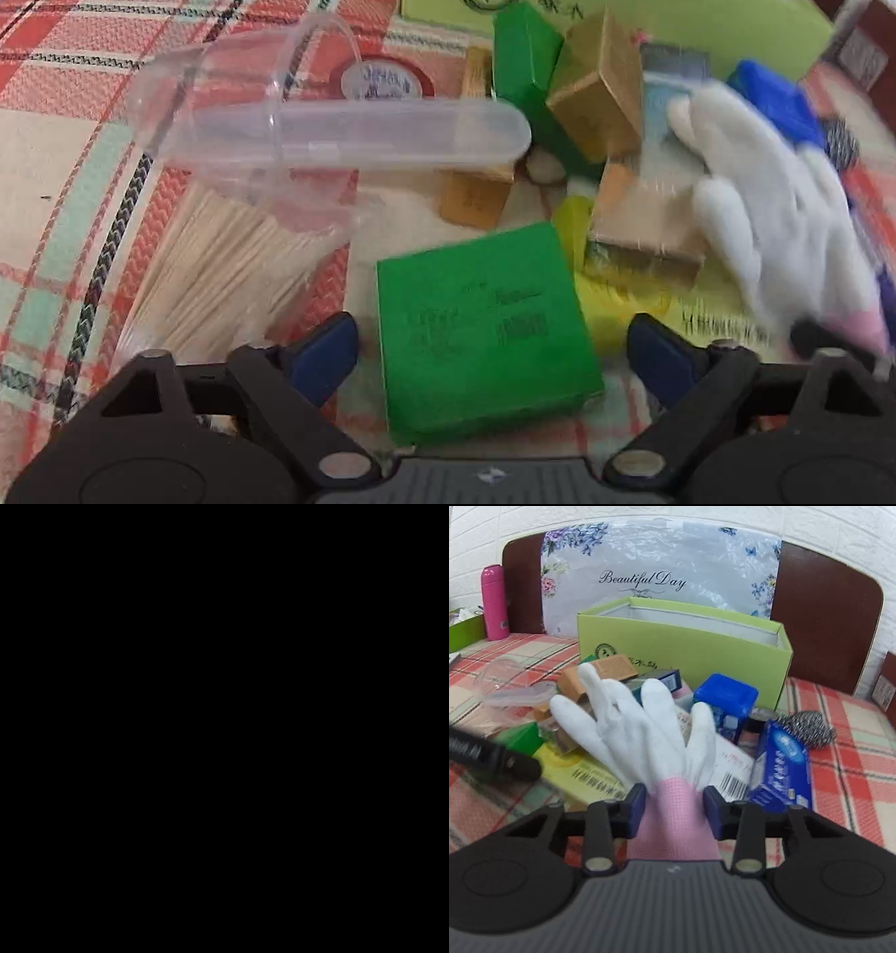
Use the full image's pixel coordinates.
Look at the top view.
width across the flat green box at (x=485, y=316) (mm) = 59
